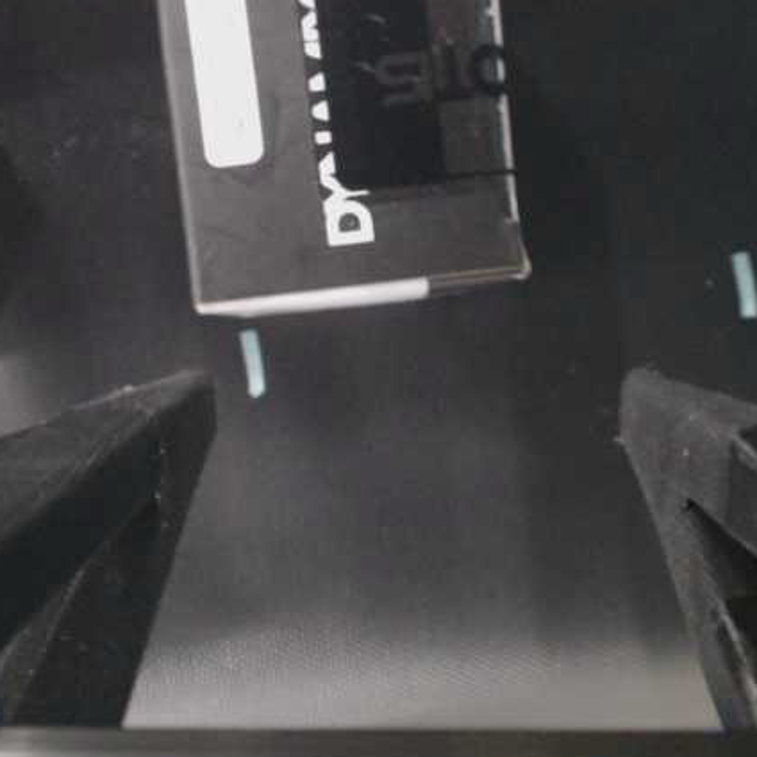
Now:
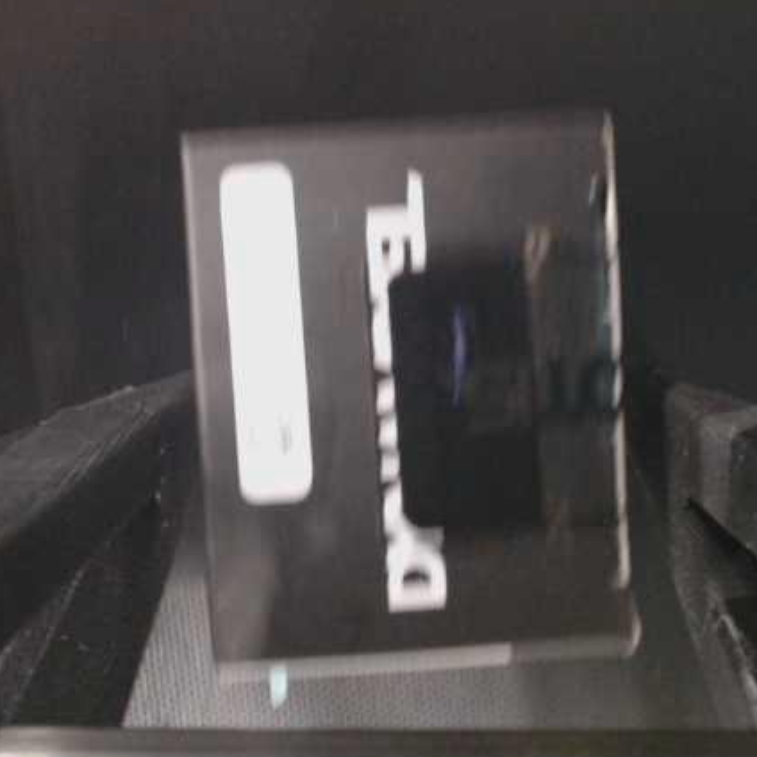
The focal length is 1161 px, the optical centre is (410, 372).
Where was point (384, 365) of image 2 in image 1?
[314, 57]
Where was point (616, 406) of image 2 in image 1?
[500, 83]
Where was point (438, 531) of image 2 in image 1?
[364, 187]
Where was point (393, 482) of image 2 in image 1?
[327, 149]
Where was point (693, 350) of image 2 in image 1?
[594, 104]
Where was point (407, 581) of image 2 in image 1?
[342, 222]
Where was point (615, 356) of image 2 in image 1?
[497, 43]
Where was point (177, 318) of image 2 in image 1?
[158, 87]
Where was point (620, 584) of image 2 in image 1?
[510, 221]
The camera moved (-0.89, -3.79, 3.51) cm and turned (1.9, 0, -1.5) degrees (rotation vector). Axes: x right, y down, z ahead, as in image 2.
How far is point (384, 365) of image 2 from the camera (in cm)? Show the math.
In image 1: (314, 57)
Lens distortion: small
Without the rotation = (314, 57) rotated by (-1.9, 0, 1.5) degrees = (323, 96)
Shift in y = 96 − 365 = -269 px
Pixels from centre = 96 − 372 = -276 px
Depth = (focal length × move down − pixels from centre × move ahead) / shift = (1161 × (-3.79) − (-276) × 3.51) / (-269) = (-4400.19 − (-968.76)) / (-269) = -3431.43 / (-269) = 12.8 cm
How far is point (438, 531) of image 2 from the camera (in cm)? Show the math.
In image 1: (364, 187)
Lens distortion: small
Without the rotation = (364, 187) rotated by (-1.9, 0, 1.5) degrees = (369, 225)
Shift in y = 225 − 531 = -306 px
Pixels from centre = 225 − 372 = -147 px
Depth = (focal length × move down − pixels from centre × move ahead) / shift = (1161 × (-3.79) − (-147) × 3.51) / (-306) = (-4400.19 − (-515.97)) / (-306) = -3884.22 / (-306) = 12.7 cm
